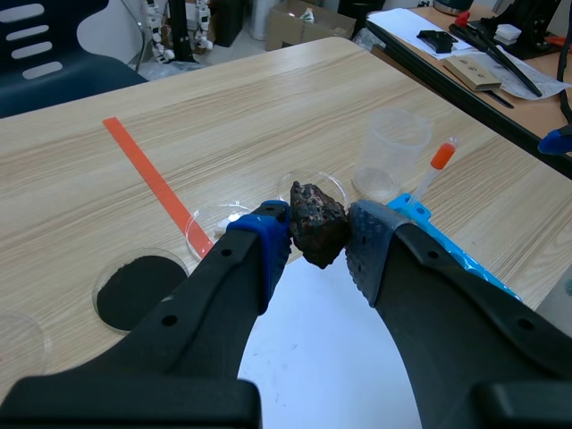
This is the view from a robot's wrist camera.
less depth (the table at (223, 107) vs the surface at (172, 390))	the surface at (172, 390)
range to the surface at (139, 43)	178.9 cm
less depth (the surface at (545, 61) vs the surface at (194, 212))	the surface at (194, 212)
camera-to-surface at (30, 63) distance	96.1 cm
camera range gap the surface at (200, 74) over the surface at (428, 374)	48.4 cm
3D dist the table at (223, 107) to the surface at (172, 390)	52.7 cm
